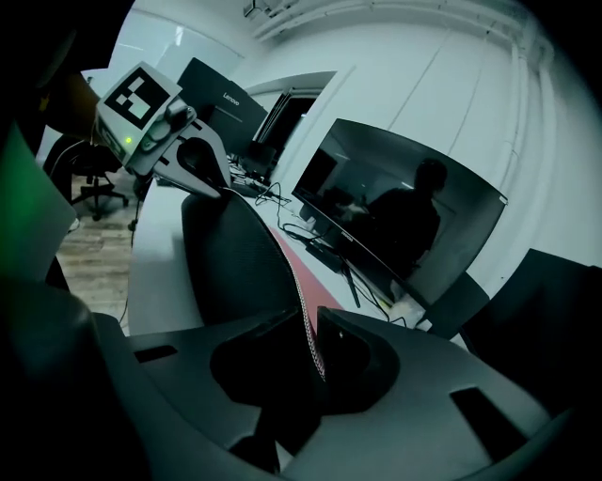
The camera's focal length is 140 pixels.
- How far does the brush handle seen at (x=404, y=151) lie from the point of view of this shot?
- I'd need a view that shows the brush handle, and this one doesn't.
- How far away from the viewer does the dark monitor seen at (x=405, y=216) sit?
- 12.9 in.
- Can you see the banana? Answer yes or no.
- No.
